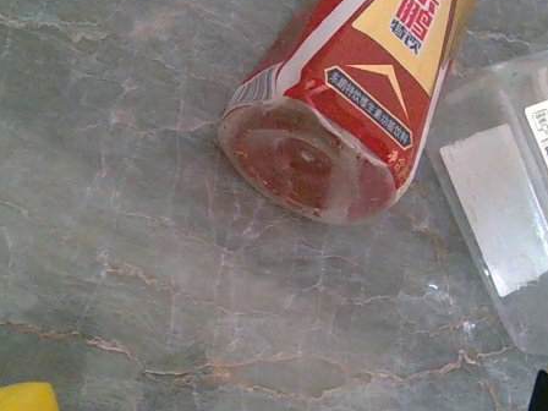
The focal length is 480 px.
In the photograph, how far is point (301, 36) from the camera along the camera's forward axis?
0.558 feet

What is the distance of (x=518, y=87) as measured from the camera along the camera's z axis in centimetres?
21.1

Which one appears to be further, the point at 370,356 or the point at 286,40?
the point at 370,356

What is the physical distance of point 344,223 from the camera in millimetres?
195

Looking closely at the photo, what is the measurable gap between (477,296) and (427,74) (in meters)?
0.13

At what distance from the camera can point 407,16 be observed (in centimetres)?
17.4

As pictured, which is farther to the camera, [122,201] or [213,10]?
[213,10]

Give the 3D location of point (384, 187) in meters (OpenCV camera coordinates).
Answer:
(0.037, -0.006, 0.162)

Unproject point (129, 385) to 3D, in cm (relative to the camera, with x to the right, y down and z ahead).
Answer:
(-5.1, 6.4, 16.9)

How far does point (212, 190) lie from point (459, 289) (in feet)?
0.45

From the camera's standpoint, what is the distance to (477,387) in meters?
0.23

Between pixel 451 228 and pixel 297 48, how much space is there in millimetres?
136

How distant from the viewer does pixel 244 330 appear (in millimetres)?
191

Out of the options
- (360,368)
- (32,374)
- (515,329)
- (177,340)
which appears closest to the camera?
(32,374)

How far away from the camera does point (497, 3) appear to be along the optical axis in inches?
12.07

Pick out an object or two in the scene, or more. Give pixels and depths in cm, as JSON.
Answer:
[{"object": "red-labelled brown bottle", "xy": [354, 82], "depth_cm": 15.6}]

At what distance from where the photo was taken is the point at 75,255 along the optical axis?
0.17 metres

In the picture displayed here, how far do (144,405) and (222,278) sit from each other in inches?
2.12
